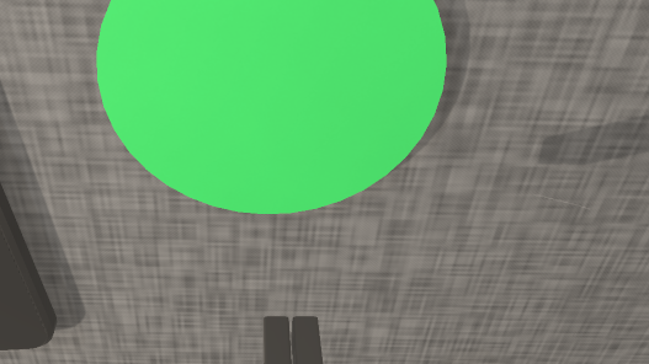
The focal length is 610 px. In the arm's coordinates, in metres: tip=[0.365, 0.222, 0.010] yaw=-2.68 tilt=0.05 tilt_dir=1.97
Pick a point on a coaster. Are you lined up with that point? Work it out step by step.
Coaster: at (271, 58)
Spot straight below the gripper: (283, 206)
Gap right in the picture: about -0.006 m
Gap up in the picture: about 0.053 m
Picture right, in the arm's axes = (cos(yaw), sin(yaw)) = (cos(-2.68), sin(-2.68)) = (-0.895, -0.445)
Picture up, in the arm's axes = (-sin(yaw), cos(yaw)) = (0.445, -0.895)
Move = gap right * picture right + gap up * picture up = -0.006 * (-0.895, -0.445) + 0.053 * (0.445, -0.895) = (0.029, -0.045) m
Target = tip + move = (0.365, 0.222) + (0.029, -0.045) = (0.394, 0.177) m
Length of the move = sqrt(0.029^2 + (-0.045)^2) = 0.054 m
Lined up (within 0.02 m)? 0.054 >= 0.02, so no
